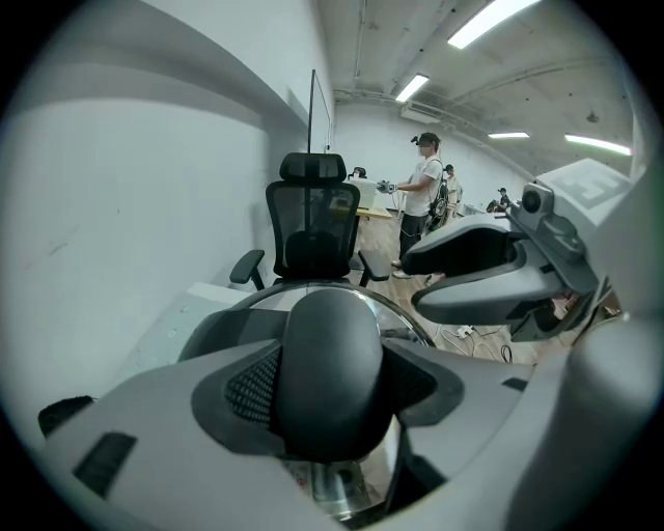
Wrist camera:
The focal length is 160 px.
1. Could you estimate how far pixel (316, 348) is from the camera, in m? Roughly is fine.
0.1m.
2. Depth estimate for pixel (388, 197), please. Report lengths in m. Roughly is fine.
4.1m.
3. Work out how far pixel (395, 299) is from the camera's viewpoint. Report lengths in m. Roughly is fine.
1.5m.
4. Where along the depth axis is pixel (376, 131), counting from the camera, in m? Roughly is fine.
3.5m.
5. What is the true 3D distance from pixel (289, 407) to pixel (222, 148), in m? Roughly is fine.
0.9m.
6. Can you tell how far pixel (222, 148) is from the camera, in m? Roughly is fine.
0.5m.
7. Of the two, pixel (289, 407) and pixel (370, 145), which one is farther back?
Pixel (370, 145).
